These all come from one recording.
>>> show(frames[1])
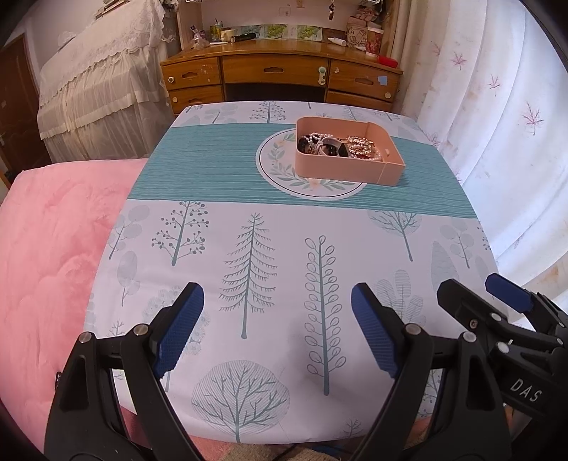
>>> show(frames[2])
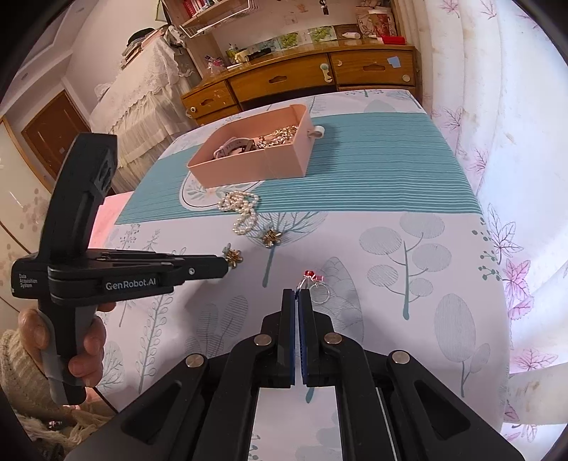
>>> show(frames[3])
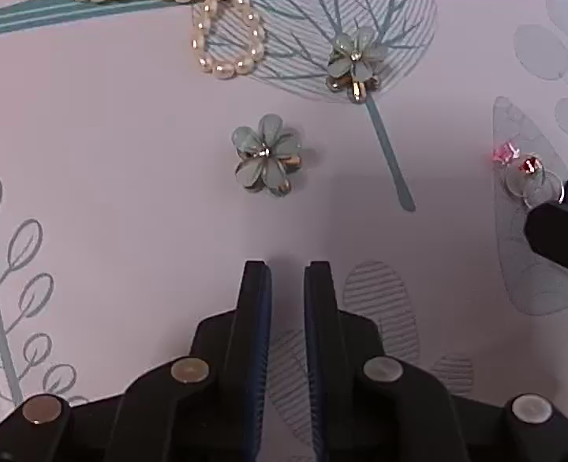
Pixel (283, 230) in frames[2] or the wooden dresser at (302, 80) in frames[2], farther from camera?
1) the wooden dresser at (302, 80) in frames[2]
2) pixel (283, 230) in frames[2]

1)

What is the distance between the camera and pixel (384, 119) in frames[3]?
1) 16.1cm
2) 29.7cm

1)

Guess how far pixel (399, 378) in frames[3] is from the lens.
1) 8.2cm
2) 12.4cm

1)

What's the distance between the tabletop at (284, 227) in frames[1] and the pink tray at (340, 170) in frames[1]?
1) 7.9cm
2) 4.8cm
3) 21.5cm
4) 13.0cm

4)

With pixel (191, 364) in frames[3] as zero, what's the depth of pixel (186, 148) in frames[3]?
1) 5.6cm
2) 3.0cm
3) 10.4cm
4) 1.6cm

1)

